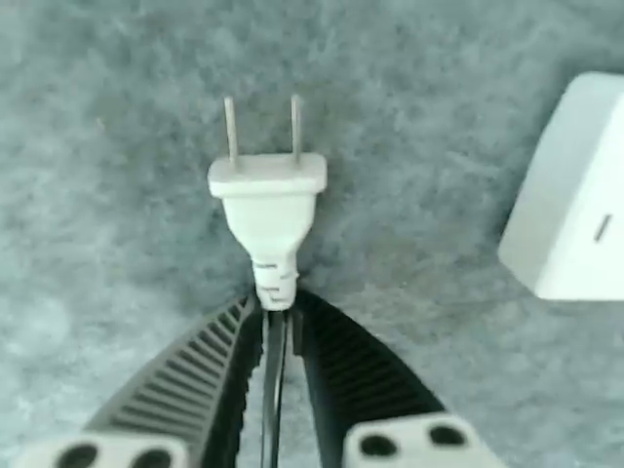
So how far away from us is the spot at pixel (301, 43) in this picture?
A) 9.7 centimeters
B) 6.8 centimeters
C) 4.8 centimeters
A

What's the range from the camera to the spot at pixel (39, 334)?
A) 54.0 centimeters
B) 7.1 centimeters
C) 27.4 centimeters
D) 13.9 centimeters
D

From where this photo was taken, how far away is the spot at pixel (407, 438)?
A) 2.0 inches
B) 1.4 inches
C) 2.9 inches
C

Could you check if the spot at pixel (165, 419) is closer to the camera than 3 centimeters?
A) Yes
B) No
B

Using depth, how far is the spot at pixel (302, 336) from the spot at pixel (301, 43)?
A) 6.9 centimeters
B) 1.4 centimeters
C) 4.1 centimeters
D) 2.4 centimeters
A

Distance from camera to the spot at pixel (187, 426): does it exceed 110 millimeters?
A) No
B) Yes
A

